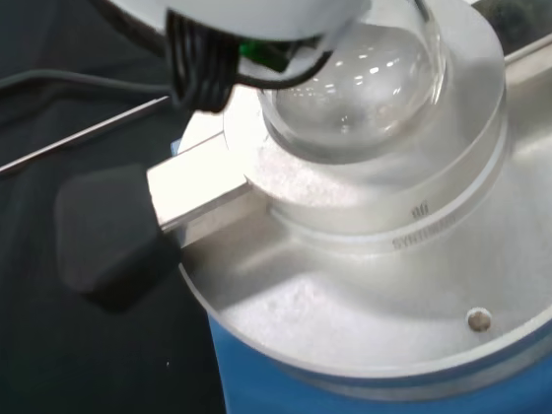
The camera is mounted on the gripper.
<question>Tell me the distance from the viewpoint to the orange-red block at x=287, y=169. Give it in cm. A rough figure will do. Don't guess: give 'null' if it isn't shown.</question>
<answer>null</answer>
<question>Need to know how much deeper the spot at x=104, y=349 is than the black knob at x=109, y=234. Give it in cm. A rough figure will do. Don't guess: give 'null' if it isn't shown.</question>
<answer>13 cm</answer>
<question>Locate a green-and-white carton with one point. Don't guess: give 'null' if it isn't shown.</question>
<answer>null</answer>
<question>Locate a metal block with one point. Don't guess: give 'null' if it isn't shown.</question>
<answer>x=380, y=259</answer>
